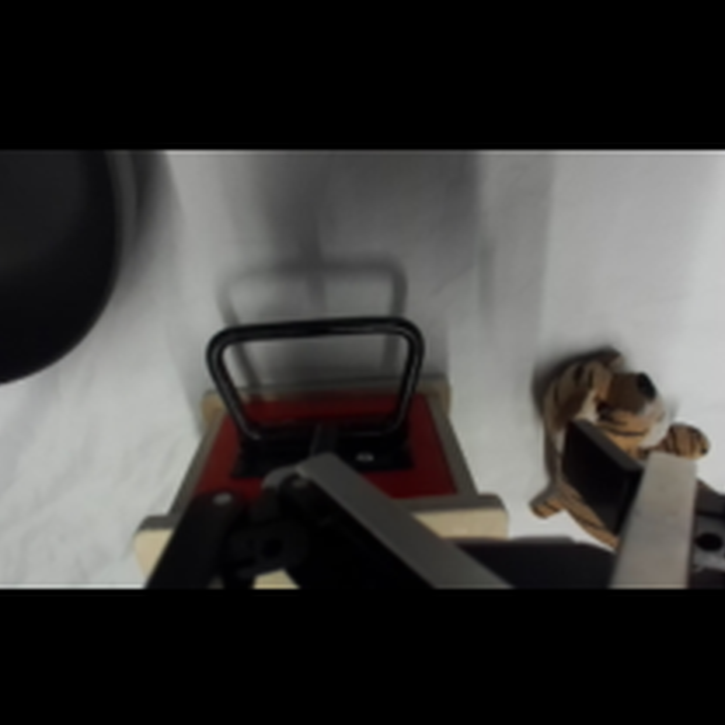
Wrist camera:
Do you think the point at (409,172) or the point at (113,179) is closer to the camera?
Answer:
The point at (113,179)
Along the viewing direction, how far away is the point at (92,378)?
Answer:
25.4 cm
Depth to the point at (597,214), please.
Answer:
22.7 cm
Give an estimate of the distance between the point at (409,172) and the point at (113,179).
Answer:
13.1 cm
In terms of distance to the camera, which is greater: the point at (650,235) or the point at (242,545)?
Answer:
The point at (650,235)
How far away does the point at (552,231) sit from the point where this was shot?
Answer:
23.0 cm
